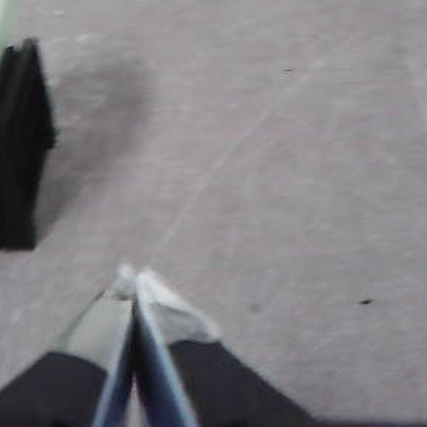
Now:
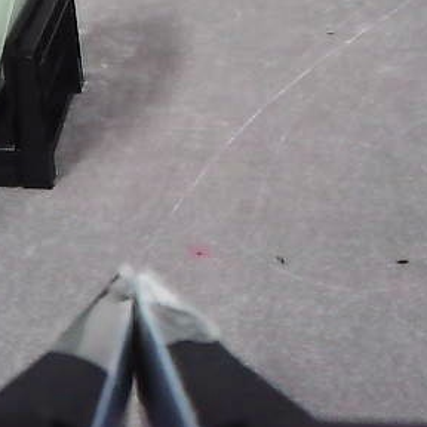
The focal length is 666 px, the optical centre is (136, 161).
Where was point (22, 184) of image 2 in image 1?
[5, 247]
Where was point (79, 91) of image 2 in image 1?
[52, 146]
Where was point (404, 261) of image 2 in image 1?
[368, 301]
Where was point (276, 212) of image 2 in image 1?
[247, 259]
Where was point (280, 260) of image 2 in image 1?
[254, 308]
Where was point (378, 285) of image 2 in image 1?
[345, 327]
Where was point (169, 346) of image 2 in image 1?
on the gripper
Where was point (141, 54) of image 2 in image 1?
[110, 102]
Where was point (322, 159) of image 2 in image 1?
[287, 201]
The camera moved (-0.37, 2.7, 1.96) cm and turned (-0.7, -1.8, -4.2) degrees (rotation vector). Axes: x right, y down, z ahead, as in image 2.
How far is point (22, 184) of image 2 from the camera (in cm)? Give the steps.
In image 1: (5, 247)
Lens distortion: small
Without the rotation = (5, 247) rotated by (0.7, 1.8, 4.2) degrees = (21, 229)
Disparity in y = 229 − 184 = 45 px
Pixels from centre = 229 − 161 = 68 px
Depth = (focal length × move down − pixels from centre × move ahead) / disparity = (666 × 2.7 − 68 × 1.96) / 45 = (1798.2 − 133.28) / 45 = 1664.92 / 45 = 37.0 cm
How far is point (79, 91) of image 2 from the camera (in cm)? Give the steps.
In image 1: (52, 146)
Lens distortion: small
Without the rotation = (52, 146) rotated by (0.7, 1.8, 4.2) degrees = (75, 133)
Disparity in y = 133 − 91 = 42 px
Pixels from centre = 133 − 161 = -28 px
Depth = (focal length × move down − pixels from centre × move ahead) / disparity = (666 × 2.7 − (-28) × 1.96) / 42 = (1798.2 − (-54.88)) / 42 = 1853.08 / 42 = 44.1 cm
